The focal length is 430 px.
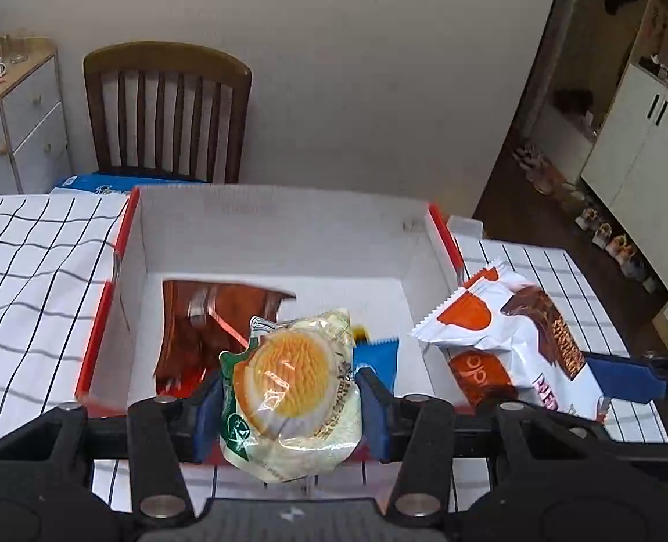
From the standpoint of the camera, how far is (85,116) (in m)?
0.986

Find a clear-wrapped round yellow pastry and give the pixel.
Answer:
(293,387)

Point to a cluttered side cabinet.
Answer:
[0,120]

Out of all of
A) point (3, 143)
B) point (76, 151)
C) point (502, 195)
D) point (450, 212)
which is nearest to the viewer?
point (3, 143)

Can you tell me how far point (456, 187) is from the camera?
133.5cm

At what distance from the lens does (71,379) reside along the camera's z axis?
312 millimetres

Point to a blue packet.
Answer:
[380, 358]

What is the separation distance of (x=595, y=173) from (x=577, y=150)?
0.722ft

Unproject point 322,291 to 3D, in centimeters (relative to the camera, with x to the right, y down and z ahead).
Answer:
(-1.1, 2.1, 44.4)

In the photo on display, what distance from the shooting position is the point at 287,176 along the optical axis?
123.3 cm

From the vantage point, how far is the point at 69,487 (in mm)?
56

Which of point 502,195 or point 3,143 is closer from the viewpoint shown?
point 3,143

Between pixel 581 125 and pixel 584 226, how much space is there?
0.671 meters

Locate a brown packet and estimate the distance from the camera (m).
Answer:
[209,329], 0.269 m

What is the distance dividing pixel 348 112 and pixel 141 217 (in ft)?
2.845

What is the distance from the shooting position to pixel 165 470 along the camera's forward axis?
6.6 centimetres

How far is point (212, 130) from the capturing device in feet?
3.297

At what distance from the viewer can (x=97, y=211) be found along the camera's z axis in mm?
453

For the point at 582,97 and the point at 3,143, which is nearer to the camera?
the point at 3,143

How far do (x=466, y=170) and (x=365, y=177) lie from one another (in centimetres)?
32.8

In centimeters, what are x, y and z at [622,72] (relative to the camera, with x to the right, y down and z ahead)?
(169.7, -112.9, 190.1)

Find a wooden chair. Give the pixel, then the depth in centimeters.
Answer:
[168, 114], 101.8 centimeters
